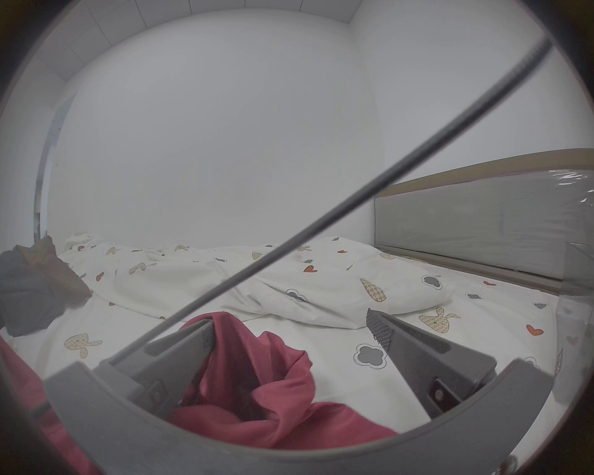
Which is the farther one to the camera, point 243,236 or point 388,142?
point 388,142

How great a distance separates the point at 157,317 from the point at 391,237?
1.06 meters

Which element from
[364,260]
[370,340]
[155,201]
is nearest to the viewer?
[370,340]

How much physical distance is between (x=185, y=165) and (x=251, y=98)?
54.7 centimetres

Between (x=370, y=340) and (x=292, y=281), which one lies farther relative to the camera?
(x=292, y=281)

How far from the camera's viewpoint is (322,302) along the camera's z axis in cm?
25.1

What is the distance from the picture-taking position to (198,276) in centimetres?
29.4

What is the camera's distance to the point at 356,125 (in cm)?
93.9

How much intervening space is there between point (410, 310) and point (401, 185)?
0.82 metres

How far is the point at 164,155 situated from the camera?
0.66 meters

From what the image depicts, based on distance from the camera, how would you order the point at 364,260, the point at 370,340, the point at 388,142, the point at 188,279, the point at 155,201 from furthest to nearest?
the point at 388,142, the point at 155,201, the point at 364,260, the point at 188,279, the point at 370,340

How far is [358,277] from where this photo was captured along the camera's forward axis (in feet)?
0.93

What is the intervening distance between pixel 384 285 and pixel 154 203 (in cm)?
104.9

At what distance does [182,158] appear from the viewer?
2.265 ft

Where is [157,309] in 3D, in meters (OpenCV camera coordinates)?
(-0.290, 0.149, 0.251)

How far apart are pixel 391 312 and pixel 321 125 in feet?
3.43

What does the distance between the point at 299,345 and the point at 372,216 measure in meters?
1.00

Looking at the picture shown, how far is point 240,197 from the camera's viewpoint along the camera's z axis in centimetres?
78.3

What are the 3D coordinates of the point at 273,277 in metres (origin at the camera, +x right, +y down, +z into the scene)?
(-0.046, 0.077, 0.309)

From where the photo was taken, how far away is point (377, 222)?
0.97 metres

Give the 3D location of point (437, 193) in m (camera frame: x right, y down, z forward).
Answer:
(0.615, -0.193, 0.545)

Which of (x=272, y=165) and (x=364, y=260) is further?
(x=272, y=165)

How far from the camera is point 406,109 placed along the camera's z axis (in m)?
0.75
